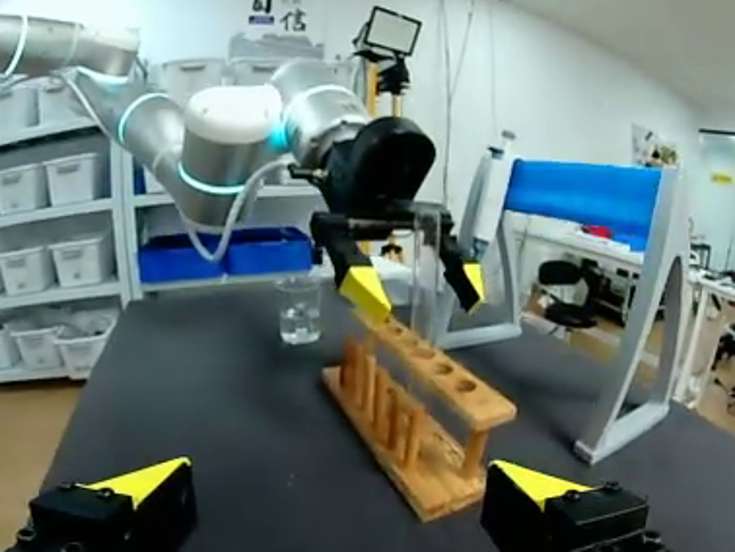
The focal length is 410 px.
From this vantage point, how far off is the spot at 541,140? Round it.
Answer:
Depth: 3.12 m.
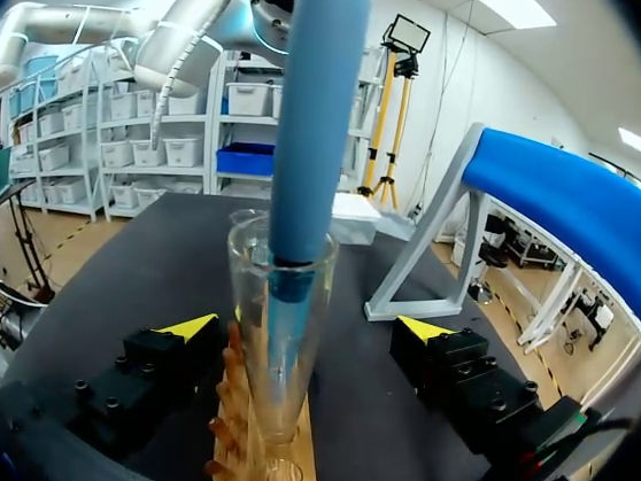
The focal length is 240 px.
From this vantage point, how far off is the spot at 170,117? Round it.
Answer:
Depth: 1.39 m.
